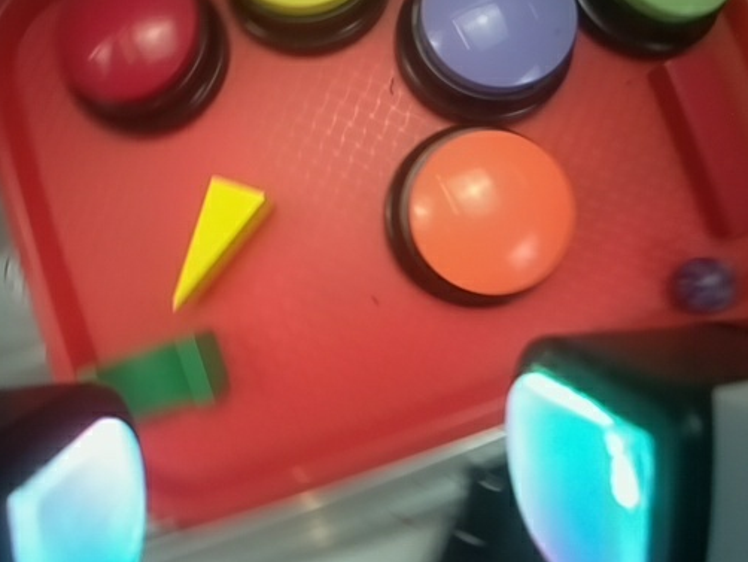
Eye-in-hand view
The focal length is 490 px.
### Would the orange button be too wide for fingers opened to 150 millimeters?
no

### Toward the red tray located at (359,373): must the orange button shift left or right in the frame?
left

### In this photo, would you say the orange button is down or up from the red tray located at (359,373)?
up

